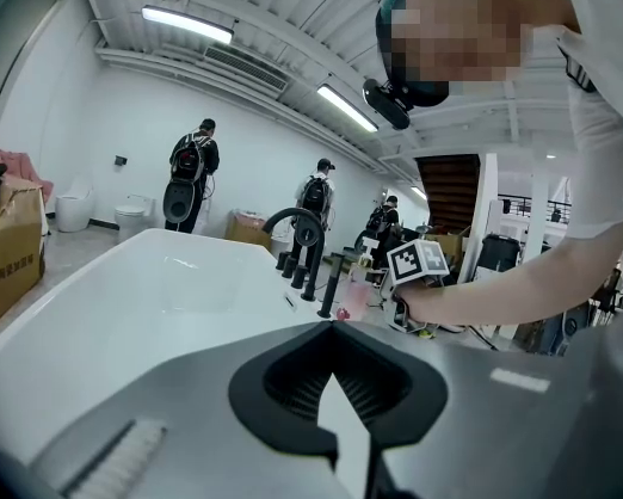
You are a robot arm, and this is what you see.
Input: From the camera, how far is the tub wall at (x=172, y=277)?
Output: 0.974m
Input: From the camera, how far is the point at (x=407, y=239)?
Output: 3.306m
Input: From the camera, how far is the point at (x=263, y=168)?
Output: 3.111m
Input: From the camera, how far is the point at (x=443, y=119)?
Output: 1.988m
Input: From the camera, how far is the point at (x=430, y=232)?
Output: 2.710m
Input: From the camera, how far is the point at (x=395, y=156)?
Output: 3.287m
